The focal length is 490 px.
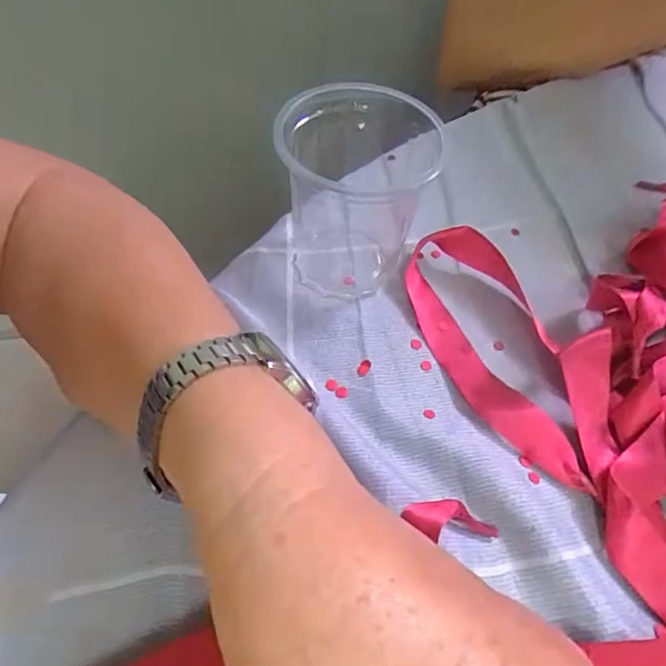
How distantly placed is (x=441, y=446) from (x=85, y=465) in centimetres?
14.2

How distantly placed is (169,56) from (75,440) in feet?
0.615

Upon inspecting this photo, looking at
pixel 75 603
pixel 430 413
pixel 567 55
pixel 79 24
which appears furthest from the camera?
pixel 567 55

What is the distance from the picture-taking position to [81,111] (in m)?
0.359

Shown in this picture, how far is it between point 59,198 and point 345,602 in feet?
0.634

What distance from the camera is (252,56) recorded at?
0.199 meters

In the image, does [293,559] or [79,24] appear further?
[79,24]

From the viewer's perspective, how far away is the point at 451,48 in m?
0.416

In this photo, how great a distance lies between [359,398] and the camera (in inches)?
8.46

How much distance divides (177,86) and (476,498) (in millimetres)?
262

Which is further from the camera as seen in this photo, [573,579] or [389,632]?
[573,579]

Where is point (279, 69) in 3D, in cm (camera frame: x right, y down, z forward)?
(-2.3, -11.3, 21.0)

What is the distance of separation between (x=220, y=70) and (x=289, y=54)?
2.29 inches

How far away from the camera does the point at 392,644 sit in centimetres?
9.0

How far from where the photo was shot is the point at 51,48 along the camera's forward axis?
31.2 centimetres

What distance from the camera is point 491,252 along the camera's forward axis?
25.2cm

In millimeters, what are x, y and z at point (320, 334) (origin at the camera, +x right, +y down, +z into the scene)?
(-6, 1, 233)

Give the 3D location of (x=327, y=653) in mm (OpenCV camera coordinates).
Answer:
(-1, 58, 88)

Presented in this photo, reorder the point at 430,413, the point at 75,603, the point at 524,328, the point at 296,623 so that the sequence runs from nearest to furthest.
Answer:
the point at 296,623
the point at 75,603
the point at 430,413
the point at 524,328

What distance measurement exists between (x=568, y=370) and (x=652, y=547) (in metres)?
0.074

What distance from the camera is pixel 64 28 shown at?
0.286 m

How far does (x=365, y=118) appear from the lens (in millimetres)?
219

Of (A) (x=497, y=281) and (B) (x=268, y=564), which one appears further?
(A) (x=497, y=281)
